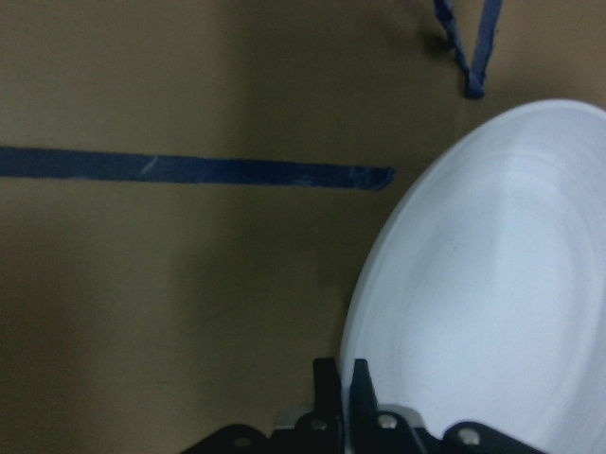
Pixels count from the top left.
the surface at column 253, row 277 distance from viewpoint	7.3 inches
true distance the plate at column 491, row 285 to the surface at column 197, row 417	6.0 inches
the surface at column 436, row 122 depth	7.7 inches
